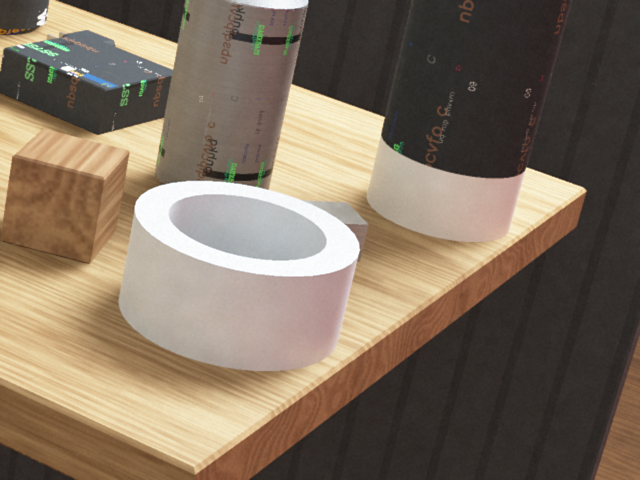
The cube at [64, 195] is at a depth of 802mm.
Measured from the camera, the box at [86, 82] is 982mm away.
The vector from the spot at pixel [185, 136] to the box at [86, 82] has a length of 107mm.
